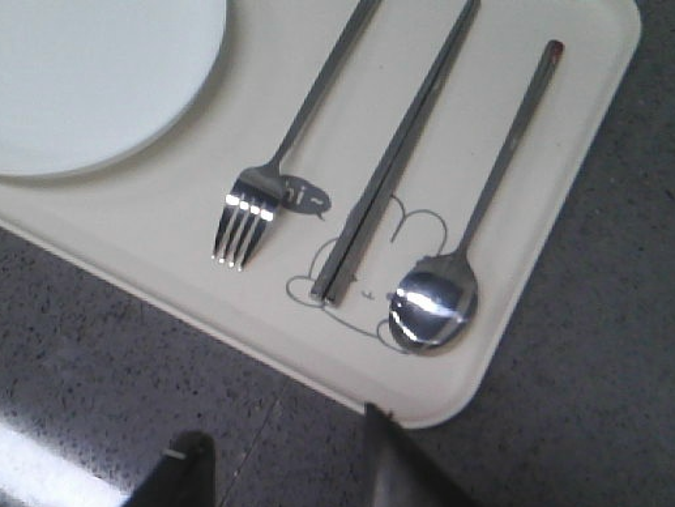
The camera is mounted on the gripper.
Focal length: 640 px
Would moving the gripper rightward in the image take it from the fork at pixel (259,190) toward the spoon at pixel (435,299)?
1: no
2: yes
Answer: 2
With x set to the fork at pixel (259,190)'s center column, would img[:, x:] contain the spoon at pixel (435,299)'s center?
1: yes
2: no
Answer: 1
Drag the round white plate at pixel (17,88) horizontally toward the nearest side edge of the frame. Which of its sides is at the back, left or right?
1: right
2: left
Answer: 1
